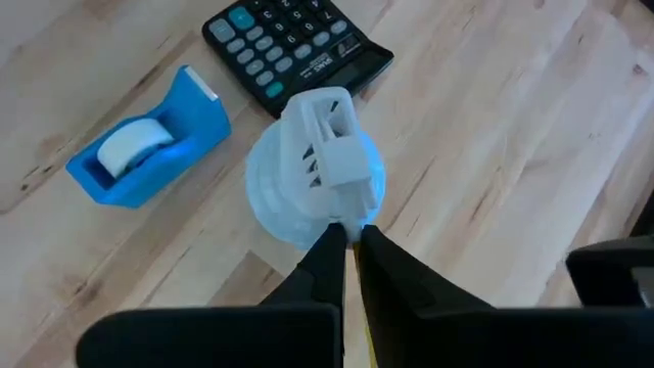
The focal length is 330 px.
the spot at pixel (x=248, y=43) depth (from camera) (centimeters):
30.0
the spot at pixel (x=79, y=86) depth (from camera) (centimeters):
28.9
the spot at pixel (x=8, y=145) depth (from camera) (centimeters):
27.4
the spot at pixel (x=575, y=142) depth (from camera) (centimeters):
36.6
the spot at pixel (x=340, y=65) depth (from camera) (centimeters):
29.9
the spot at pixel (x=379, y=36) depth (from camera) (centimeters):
34.3
